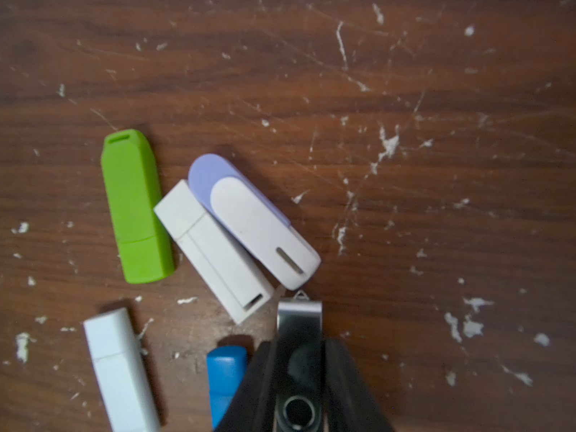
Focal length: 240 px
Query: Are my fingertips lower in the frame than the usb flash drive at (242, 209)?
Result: yes
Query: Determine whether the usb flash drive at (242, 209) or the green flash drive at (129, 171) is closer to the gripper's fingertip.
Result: usb flash drive
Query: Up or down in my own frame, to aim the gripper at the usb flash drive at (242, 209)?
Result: up
